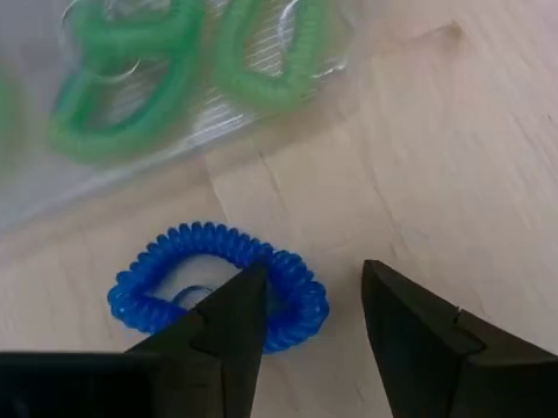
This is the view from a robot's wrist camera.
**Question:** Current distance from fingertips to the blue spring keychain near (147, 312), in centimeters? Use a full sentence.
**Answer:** Right now, the blue spring keychain near (147, 312) is 4.8 cm from the gripper tips.

